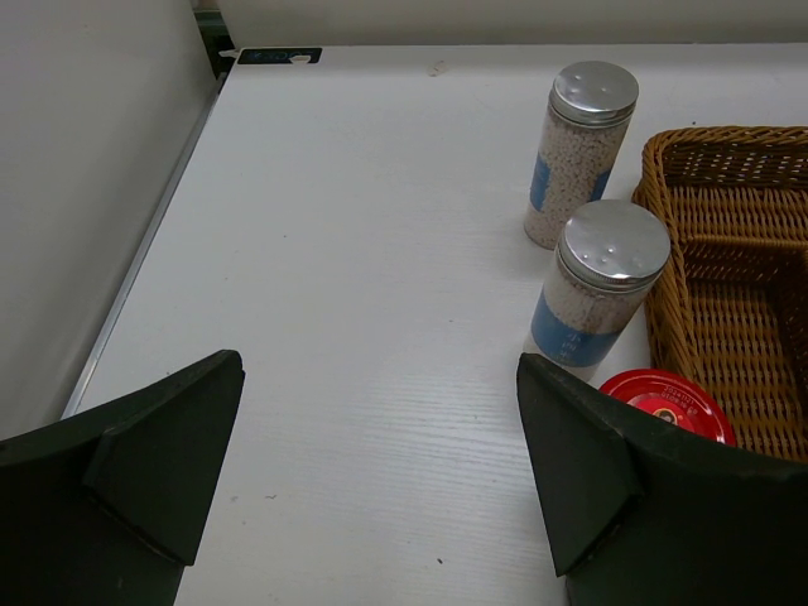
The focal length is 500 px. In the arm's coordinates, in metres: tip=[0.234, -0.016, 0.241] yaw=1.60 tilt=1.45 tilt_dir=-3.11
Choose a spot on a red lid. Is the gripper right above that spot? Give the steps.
Red lid: at (663, 394)
Where the gripper would land: (404, 510)
Error right in the image ≈ 0.131 m
Error up in the image ≈ 0.027 m
Image right, in the arm's axes = (cos(yaw), sin(yaw)) = (cos(1.60), sin(1.60)) = (-0.029, 1.000)
Image up, in the arm's axes = (-sin(yaw), cos(yaw)) = (-1.000, -0.029)
Move = error right × image right + error up × image up = 0.131 × (-0.029, 1.000) + 0.027 × (-1.000, -0.029) = (-0.031, 0.130) m
Target = tip + move = (0.234, -0.016) + (-0.031, 0.130) = (0.203, 0.114) m
Length of the move = √((-0.031)² + 0.130²) = 0.134 m
Lined up (within 0.02 m)? 0.134 ≥ 0.02, so no
